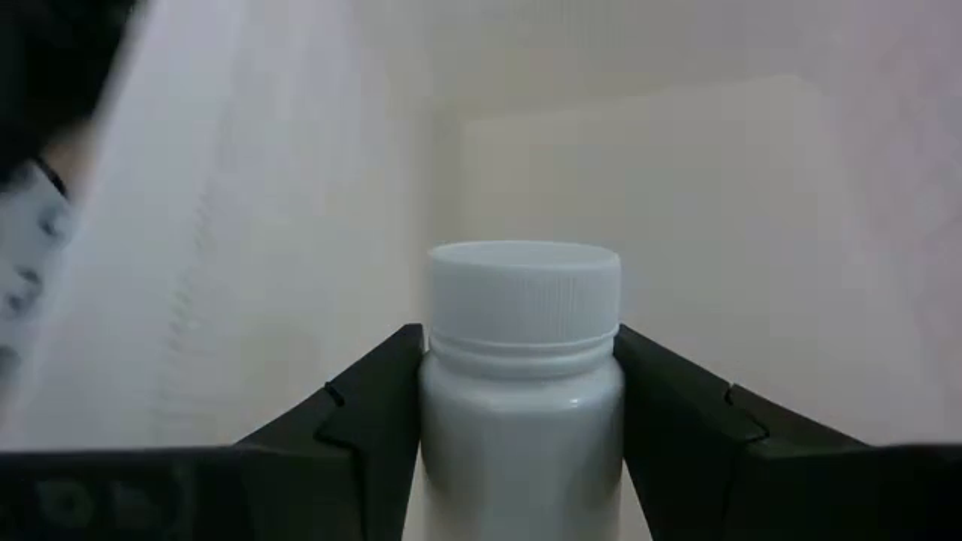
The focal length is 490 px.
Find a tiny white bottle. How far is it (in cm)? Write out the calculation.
Position in the image: (522, 382)
Edges: (421, 391), (621, 391)
Span in the image = 621 - 421 = 200 px
Actual span ≈ 3.5 cm
Distance = focal length * actual span / span in the image = 490 * 3.5 / 200 = 8.6 cm
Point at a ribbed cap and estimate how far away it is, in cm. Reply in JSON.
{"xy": [522, 292], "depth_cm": 8.0}
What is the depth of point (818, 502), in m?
0.049
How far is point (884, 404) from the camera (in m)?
0.241
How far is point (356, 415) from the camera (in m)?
0.066
